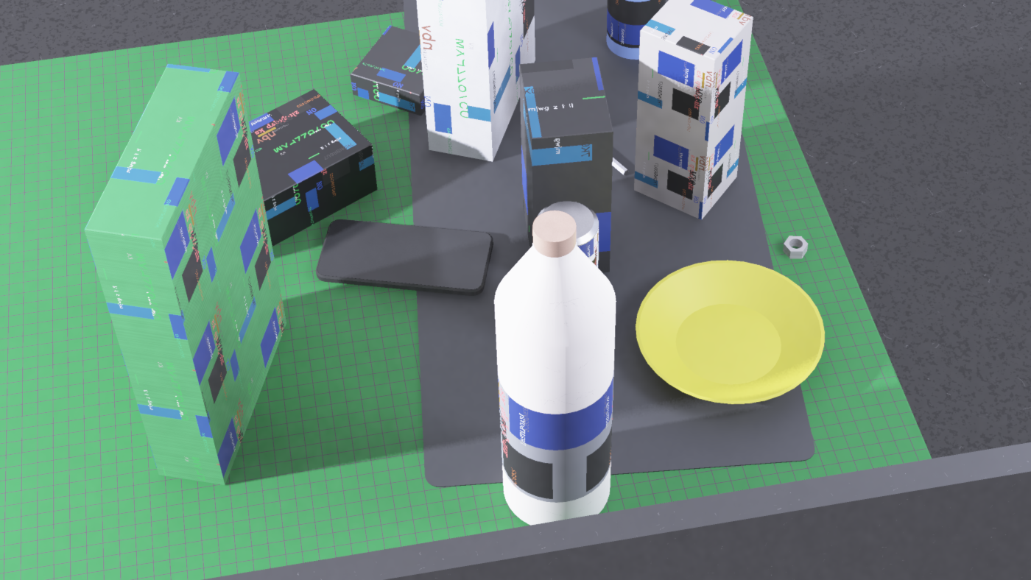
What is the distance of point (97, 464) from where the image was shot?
57.26 inches

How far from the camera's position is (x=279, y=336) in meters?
1.536

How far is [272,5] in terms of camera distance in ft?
9.255

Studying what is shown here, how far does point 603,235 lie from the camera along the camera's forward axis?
154.5 centimetres

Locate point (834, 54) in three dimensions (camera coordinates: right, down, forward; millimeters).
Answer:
(500, -369, 2709)

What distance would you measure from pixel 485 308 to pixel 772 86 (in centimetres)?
41.0

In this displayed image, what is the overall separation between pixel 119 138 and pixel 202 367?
461 millimetres

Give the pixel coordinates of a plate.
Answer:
[730,332]

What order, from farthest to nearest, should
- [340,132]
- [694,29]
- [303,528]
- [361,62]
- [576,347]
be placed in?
1. [361,62]
2. [340,132]
3. [694,29]
4. [303,528]
5. [576,347]

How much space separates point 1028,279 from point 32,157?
4.509ft

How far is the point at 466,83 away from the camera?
5.297 feet

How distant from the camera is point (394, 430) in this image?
1471mm

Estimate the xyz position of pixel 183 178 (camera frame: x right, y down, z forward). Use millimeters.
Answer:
(-241, -81, 1253)

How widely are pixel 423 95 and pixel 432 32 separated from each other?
0.145 metres

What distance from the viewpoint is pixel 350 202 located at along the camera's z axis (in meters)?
1.649

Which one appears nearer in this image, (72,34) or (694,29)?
(694,29)

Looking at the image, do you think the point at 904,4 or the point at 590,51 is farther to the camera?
the point at 904,4

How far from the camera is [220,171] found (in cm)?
131.7
